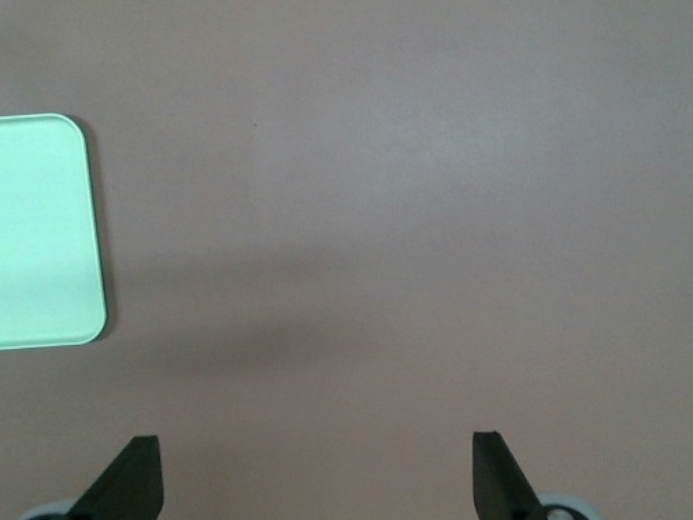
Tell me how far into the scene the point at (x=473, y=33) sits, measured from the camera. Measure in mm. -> The point at (x=473, y=33) sits about 580 mm away.
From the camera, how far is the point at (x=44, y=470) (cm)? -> It's 65.7 cm away.
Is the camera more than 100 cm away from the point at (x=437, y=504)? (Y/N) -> N
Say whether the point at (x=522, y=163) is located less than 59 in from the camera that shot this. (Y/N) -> Y
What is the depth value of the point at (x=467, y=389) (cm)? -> It's about 63.7 cm away.
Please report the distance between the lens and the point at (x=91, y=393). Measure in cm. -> About 64.2 cm.
